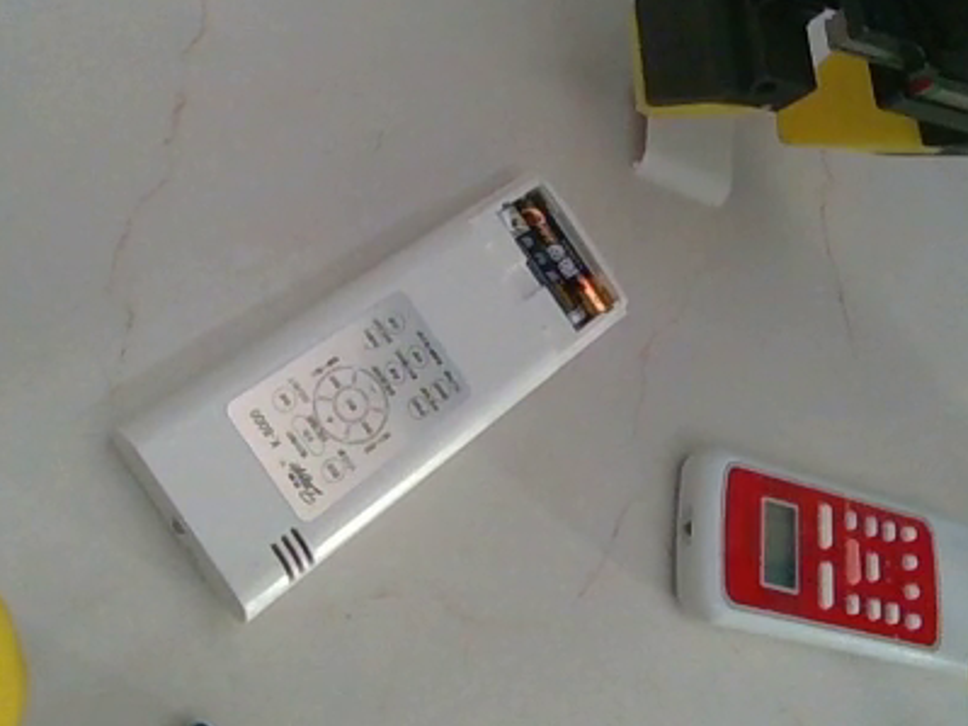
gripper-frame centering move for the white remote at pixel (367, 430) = 3 centimetres to the left, 7 centimetres down
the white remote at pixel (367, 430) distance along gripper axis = 14 centimetres
